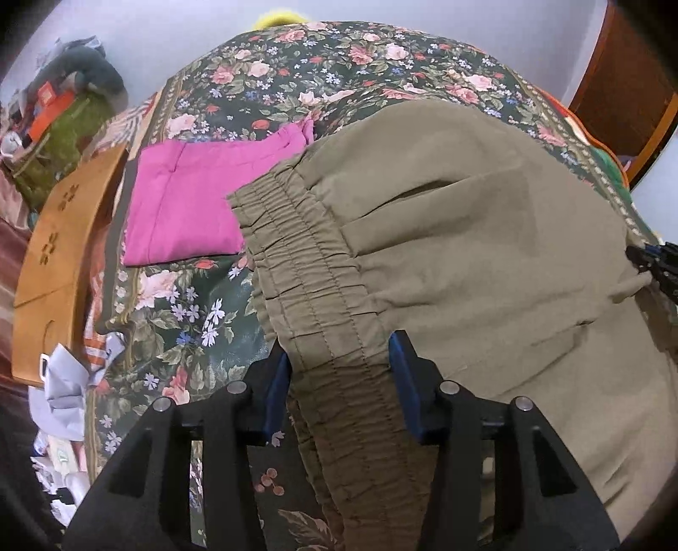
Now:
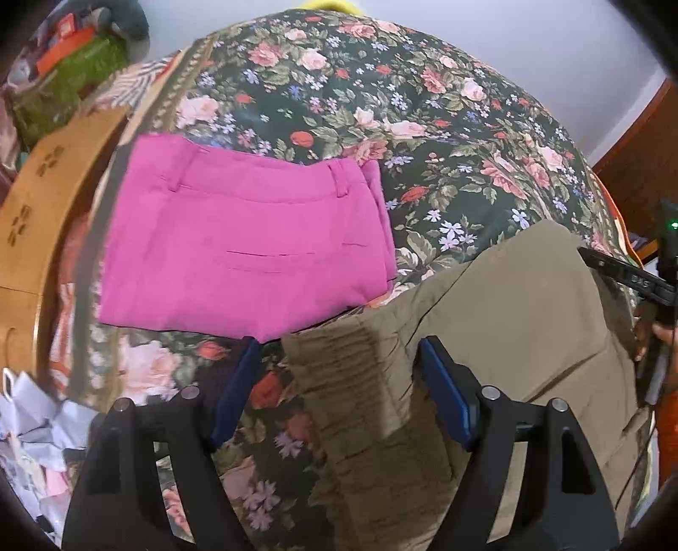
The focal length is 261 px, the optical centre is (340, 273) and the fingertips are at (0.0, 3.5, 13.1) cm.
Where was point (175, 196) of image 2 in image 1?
[173, 175]
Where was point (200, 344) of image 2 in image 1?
[196, 262]
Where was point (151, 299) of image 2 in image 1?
[161, 239]
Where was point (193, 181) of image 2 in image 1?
[184, 164]
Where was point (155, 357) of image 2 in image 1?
[164, 277]
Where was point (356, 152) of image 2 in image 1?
[302, 122]
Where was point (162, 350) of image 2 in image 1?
[169, 273]
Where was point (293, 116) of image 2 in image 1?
[251, 112]
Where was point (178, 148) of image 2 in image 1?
[171, 147]
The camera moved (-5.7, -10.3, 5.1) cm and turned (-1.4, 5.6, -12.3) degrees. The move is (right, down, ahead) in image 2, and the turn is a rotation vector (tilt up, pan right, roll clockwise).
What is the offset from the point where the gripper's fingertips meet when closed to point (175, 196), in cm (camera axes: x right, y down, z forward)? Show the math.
In image 1: (173, 175)
Lens distortion: too large to triangulate
Depth: about 17.7 cm
Right of the camera: about -13.7 cm
Down from the camera: about -6.3 cm
From the fingertips = (right, down, depth) - fingertips = (-13.7, -6.3, 17.7) - (0.0, 3.5, 13.1) = (-13.7, -9.8, 4.6) cm
Between the fingers? no
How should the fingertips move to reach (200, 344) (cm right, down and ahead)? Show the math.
In image 1: (196, 262)
Lens distortion: too large to triangulate
Depth: about 16.9 cm
Right of the camera: about -10.5 cm
Down from the camera: about 5.3 cm
From the fingertips = (right, down, depth) - fingertips = (-10.5, 5.3, 16.9) - (0.0, 3.5, 13.1) = (-10.5, 1.8, 3.8) cm
Between the fingers? no
